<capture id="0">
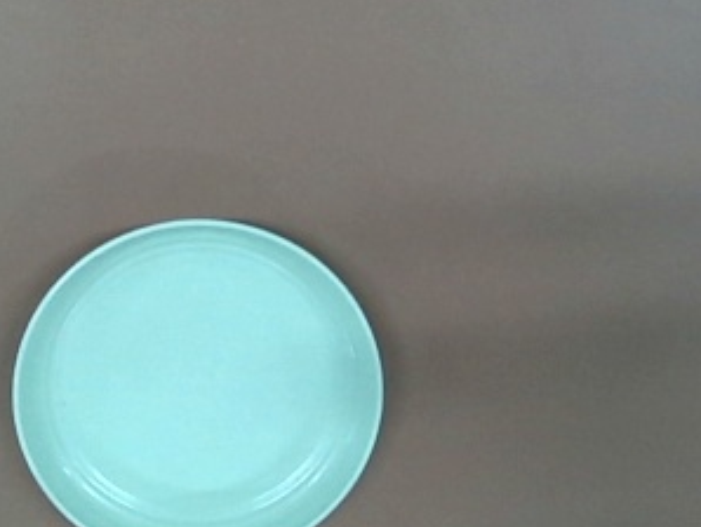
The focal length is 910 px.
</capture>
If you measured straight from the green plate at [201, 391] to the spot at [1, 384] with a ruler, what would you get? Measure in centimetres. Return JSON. {"estimate_cm": 11.1}
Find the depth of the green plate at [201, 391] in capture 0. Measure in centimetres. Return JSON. {"estimate_cm": 50.5}
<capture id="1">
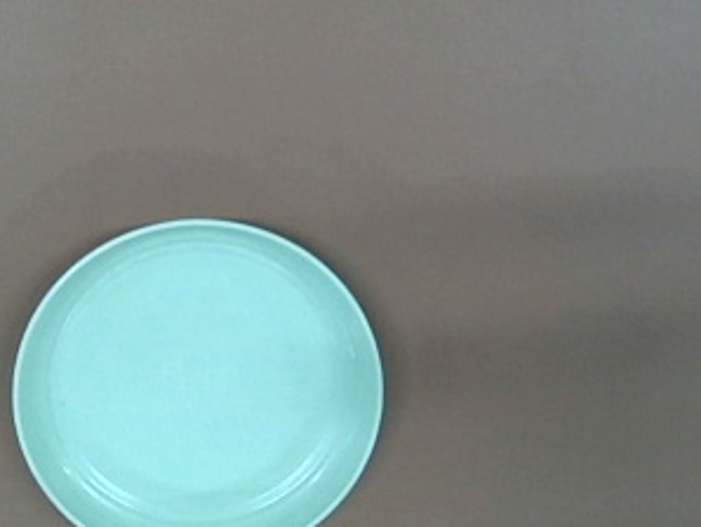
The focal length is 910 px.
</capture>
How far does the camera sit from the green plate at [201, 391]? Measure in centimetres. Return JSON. {"estimate_cm": 50.5}
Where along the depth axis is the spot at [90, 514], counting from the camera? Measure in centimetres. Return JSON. {"estimate_cm": 49.5}
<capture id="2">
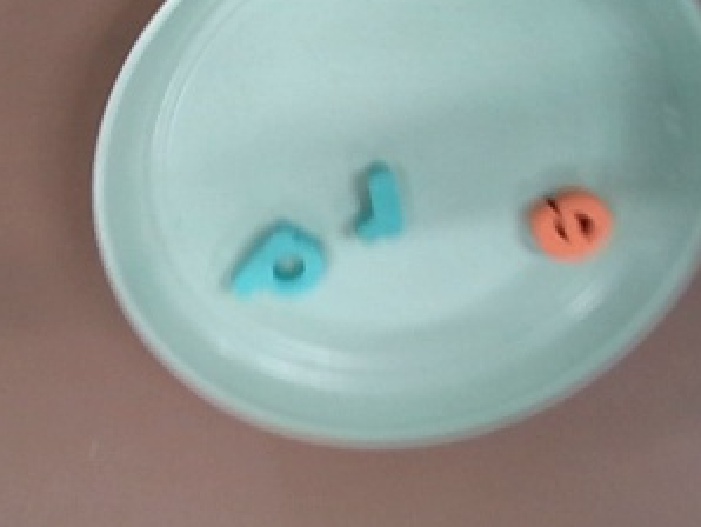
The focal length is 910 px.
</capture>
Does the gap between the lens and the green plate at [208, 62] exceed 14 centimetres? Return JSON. {"estimate": true}
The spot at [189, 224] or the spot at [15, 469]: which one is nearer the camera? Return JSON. {"estimate": "spot at [189, 224]"}
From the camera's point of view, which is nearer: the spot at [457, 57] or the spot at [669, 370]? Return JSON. {"estimate": "spot at [457, 57]"}
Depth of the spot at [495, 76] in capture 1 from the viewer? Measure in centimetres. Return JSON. {"estimate_cm": 49.3}
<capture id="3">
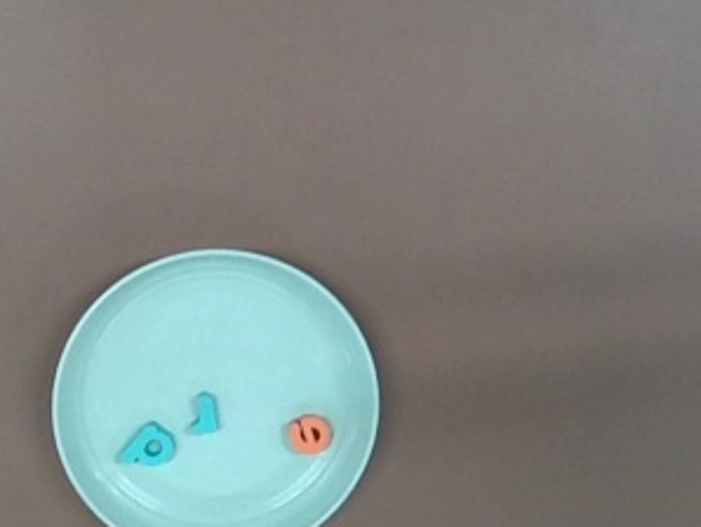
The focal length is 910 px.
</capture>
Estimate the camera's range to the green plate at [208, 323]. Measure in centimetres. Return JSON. {"estimate_cm": 56.0}
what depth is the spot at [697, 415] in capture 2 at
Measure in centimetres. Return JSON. {"estimate_cm": 38.8}
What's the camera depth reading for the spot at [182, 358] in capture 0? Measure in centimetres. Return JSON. {"estimate_cm": 49.9}
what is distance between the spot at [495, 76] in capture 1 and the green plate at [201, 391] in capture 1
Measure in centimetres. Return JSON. {"estimate_cm": 23.5}
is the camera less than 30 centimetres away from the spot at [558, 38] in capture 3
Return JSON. {"estimate": false}
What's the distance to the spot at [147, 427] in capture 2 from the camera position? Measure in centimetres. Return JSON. {"estimate_cm": 35.9}
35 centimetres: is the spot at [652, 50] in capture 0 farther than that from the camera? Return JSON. {"estimate": true}
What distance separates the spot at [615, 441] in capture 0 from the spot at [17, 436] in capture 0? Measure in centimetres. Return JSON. {"estimate_cm": 34.6}
